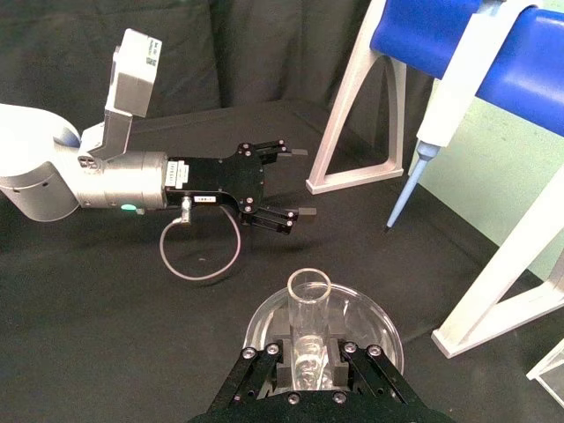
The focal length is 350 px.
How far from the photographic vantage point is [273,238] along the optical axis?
446mm

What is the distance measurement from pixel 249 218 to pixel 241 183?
0.04m

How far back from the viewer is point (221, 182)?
1.124 feet

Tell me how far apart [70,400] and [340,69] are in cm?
75.2

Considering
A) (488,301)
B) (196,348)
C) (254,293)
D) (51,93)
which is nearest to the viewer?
(488,301)

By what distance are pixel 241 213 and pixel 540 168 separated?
0.61 metres

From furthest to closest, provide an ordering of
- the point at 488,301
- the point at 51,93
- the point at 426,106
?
1. the point at 426,106
2. the point at 51,93
3. the point at 488,301

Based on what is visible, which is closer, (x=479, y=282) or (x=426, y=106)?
(x=479, y=282)

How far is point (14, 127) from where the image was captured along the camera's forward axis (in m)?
0.29

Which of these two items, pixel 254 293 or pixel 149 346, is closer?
pixel 149 346

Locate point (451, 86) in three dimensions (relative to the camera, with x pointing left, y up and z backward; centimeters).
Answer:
(-13.8, 10.2, -28.0)

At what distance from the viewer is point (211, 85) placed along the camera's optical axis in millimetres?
710

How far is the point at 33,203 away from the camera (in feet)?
1.03

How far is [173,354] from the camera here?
322mm

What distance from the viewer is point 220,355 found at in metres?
0.32

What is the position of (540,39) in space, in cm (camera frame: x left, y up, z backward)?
(-18.8, 12.6, -25.0)

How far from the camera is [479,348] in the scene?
1.103ft

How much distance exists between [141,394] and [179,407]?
36 millimetres

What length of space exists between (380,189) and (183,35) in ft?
1.47

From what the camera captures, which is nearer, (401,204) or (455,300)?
(401,204)

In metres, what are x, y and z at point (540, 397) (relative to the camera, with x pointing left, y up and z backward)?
(-0.228, -0.162, -0.302)

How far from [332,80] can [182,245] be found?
1.817 ft

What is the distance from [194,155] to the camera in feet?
2.00
